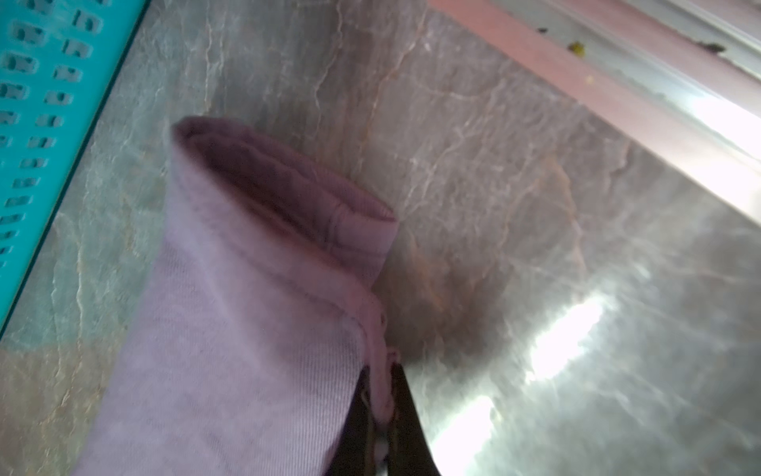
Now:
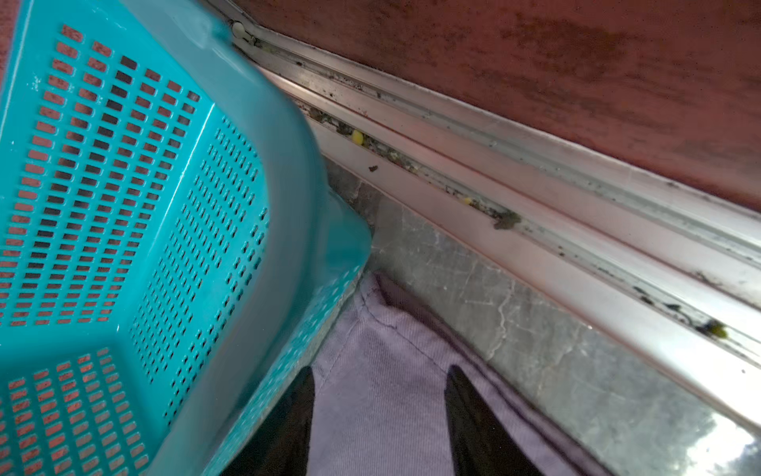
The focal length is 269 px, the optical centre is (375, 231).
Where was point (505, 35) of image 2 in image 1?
out of view
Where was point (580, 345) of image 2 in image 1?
[424, 37]
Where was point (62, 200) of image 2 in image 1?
out of view
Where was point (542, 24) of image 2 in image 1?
out of view
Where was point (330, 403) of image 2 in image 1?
[137, 186]
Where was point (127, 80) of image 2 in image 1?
out of view
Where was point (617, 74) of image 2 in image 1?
out of view
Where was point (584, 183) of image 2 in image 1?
out of view
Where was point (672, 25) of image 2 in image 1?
out of view
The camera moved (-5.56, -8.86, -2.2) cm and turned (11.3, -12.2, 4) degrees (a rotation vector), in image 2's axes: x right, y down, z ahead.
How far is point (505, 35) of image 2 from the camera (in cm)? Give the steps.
Same point in image 1: out of view, so can't triangulate
Estimated depth: about 10.5 cm
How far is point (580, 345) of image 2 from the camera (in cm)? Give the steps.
Same point in image 1: (424, 37)
Lens distortion: small, but non-square pixels can throw off triangulation
Estimated depth: about 11.4 cm
